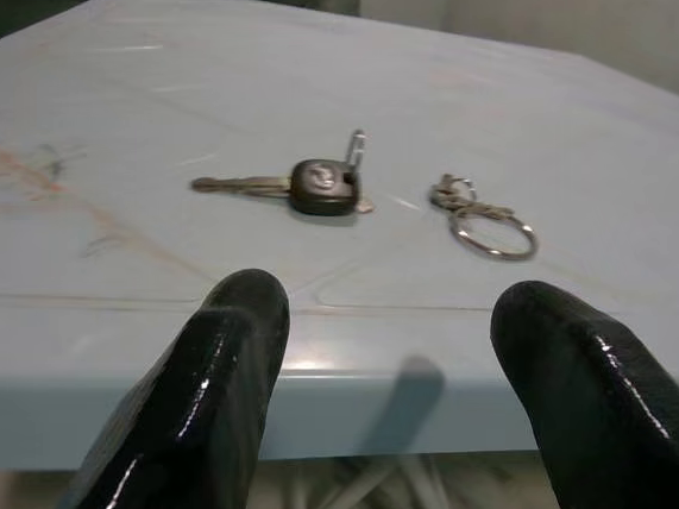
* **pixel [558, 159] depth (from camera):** 0.335 meters.
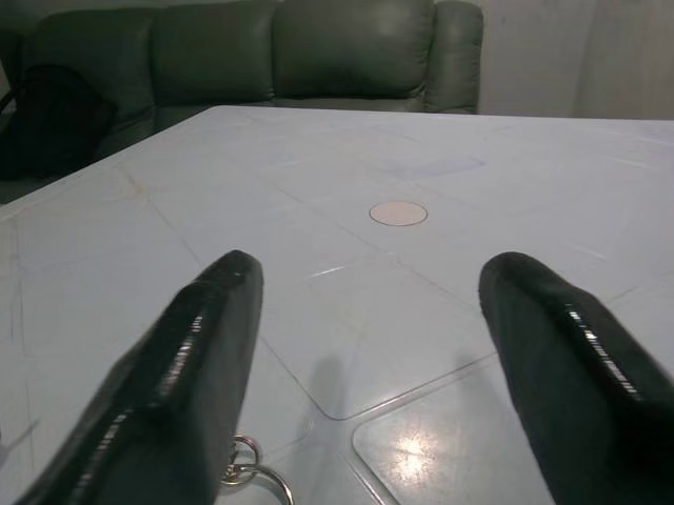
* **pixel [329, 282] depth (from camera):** 0.275 meters.
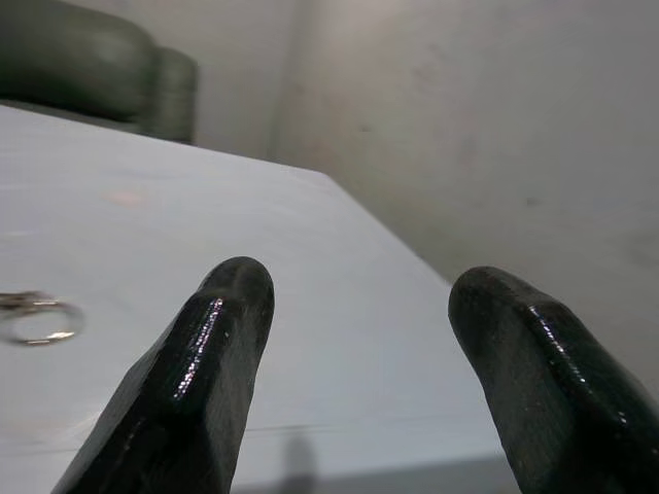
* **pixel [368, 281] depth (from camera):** 0.480 meters.
